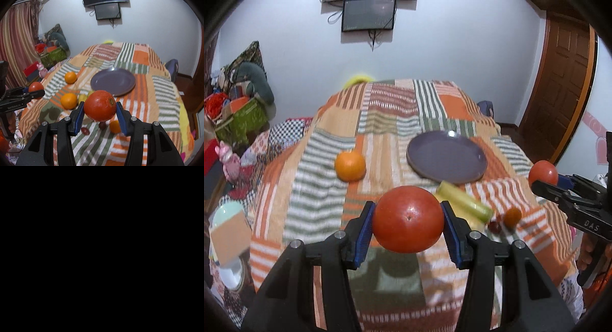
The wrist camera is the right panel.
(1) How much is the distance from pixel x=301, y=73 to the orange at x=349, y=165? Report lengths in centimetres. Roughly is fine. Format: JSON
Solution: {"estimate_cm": 128}
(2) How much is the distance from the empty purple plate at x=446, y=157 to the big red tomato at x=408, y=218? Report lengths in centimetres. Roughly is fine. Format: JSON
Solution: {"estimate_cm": 31}
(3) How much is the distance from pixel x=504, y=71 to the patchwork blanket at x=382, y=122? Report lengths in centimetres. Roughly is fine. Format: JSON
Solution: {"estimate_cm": 174}
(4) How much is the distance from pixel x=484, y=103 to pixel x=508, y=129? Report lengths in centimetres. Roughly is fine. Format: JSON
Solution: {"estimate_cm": 90}
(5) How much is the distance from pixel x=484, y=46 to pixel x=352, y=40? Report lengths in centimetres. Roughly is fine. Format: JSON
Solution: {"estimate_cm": 124}
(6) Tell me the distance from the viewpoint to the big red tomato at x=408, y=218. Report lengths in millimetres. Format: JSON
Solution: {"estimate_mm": 85}
